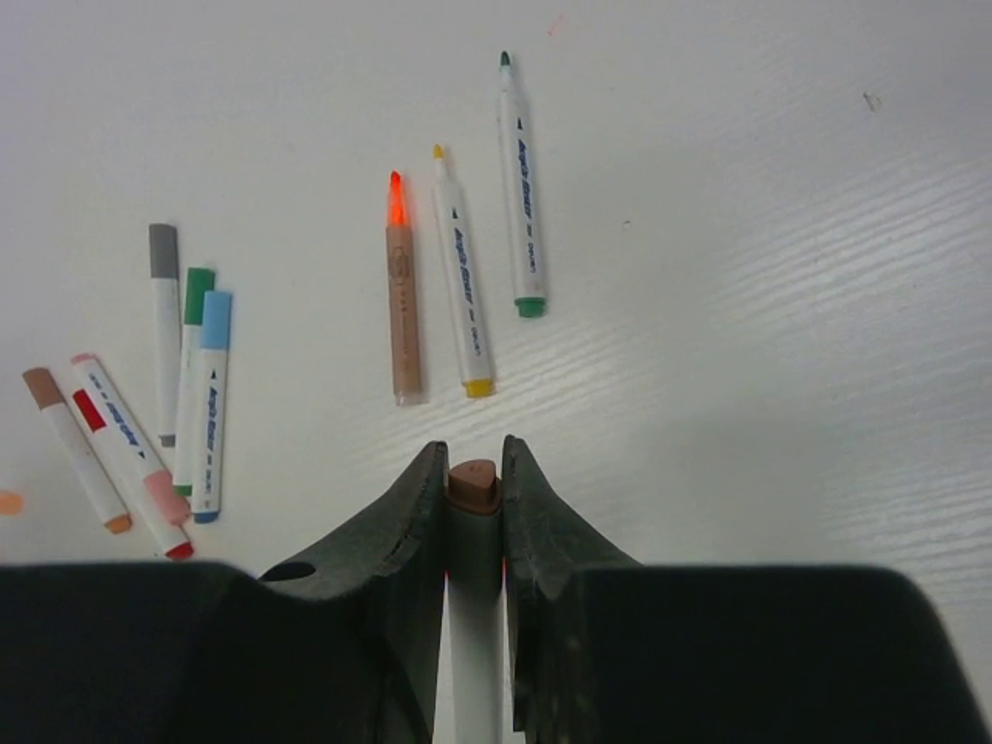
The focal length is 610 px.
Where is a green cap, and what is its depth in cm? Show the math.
Location: (197, 278)
Endpoints: (197, 325), (201, 268)
Size in the image = √((201 − 197)² + (325 − 268)²) = 57 px
True size ≈ 3.0 cm
Distance from the camera = focal length × true size ÷ size in the image = 610 × 3.0 ÷ 57 = 32.1 cm
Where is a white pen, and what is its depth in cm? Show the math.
Location: (515, 127)
Endpoints: (507, 53), (532, 317)
Size in the image = √((532 − 507)² + (317 − 53)²) = 265 px
True size ≈ 11.3 cm
Distance from the camera = focal length × true size ÷ size in the image = 610 × 11.3 ÷ 265 = 26.0 cm
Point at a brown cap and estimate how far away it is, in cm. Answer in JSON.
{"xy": [39, 380], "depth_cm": 37.5}
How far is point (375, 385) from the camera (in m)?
0.29
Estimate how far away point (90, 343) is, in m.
0.36
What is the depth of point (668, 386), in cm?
23.5
